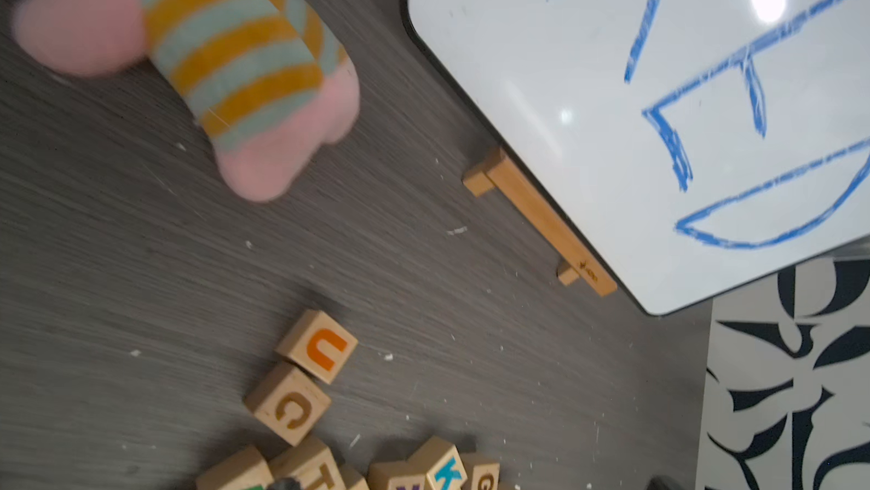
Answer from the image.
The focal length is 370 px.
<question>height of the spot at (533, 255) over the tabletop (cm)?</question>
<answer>It's 0.0 centimetres up.</answer>
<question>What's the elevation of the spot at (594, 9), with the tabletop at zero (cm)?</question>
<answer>Its height is 13.7 centimetres.</answer>
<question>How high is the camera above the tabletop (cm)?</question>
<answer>It's 24.6 centimetres up.</answer>
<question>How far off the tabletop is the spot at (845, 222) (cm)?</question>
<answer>It's 22.7 centimetres up.</answer>
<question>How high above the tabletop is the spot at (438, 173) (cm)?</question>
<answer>It's 0.0 centimetres up.</answer>
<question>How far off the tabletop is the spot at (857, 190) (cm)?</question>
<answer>It's 23.7 centimetres up.</answer>
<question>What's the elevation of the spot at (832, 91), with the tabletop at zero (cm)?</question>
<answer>Its height is 23.0 centimetres.</answer>
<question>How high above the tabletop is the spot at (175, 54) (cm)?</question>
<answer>Its height is 5.5 centimetres.</answer>
